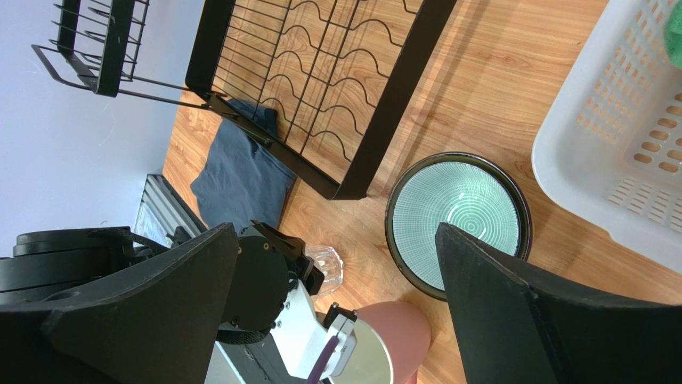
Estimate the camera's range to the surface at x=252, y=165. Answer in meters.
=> 0.521 metres, roughly.
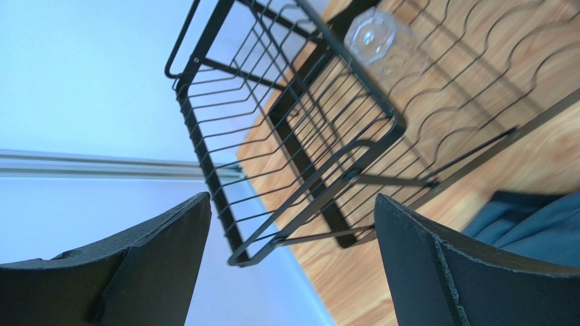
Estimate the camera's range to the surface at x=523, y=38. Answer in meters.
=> 0.341 metres, roughly.
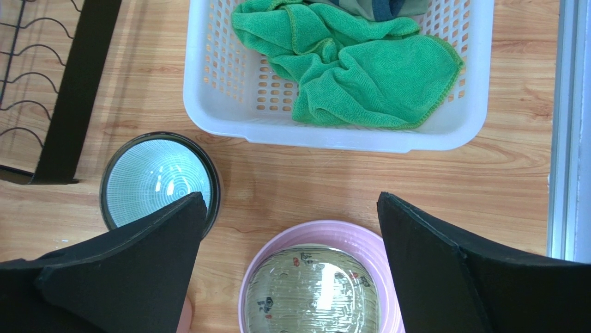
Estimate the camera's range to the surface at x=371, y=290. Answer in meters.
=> 0.336 metres, roughly.
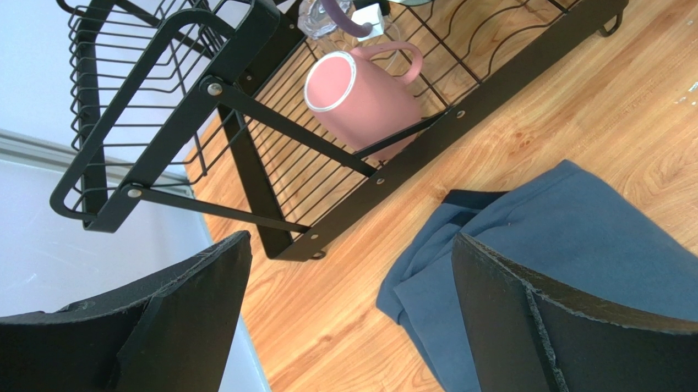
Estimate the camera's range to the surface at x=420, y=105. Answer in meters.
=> 0.403 metres, roughly.
